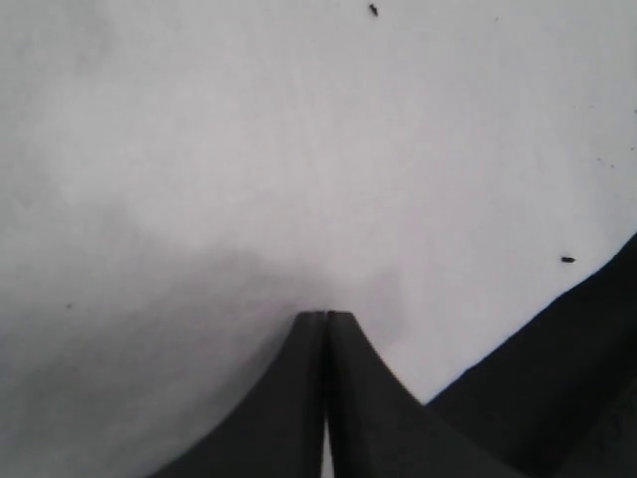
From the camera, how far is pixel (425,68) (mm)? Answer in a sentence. The range from the camera to pixel (425,68) is 159 mm.
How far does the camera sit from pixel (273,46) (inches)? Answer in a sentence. In this image, the depth of pixel (273,46) is roughly 4.9 in.
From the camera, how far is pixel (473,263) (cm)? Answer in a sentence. Looking through the camera, pixel (473,263) is about 16.7 cm away.
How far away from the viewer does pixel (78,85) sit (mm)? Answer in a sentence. The estimated depth of pixel (78,85) from the camera is 96 mm.
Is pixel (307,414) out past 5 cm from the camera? Yes
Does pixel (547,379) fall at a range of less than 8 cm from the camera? No
